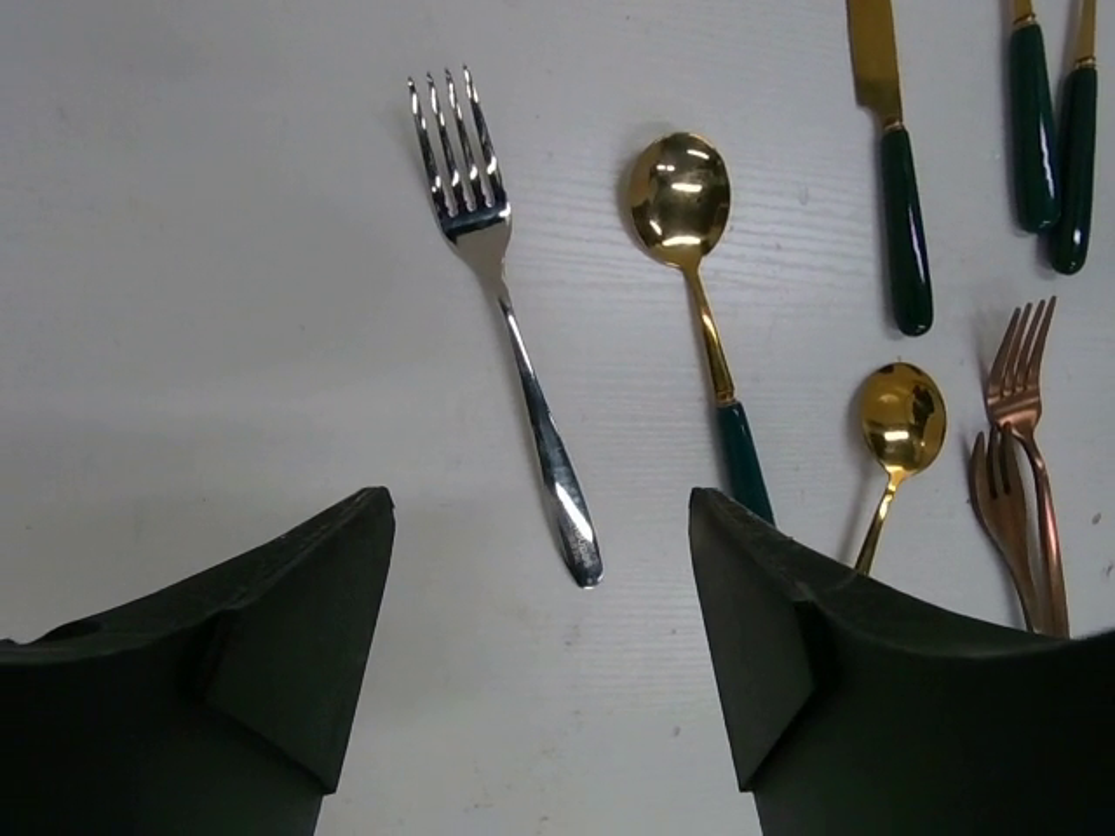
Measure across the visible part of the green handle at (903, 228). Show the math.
True size: about 8.2 cm
Edge pixels: (893, 128), (915, 334)
Apparent size = sqrt((915 - 893)^2 + (334 - 128)^2) = 207 px
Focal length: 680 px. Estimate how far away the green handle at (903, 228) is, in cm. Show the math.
Depth = focal length * true size / apparent size = 680 * 8.2 / 207 = 26.9 cm
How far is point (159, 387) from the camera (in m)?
0.234
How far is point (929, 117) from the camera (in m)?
0.274
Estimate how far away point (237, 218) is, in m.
0.232
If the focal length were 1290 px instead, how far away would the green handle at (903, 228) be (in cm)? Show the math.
Depth = focal length * true size / apparent size = 1290 * 8.2 / 207 = 51.1 cm
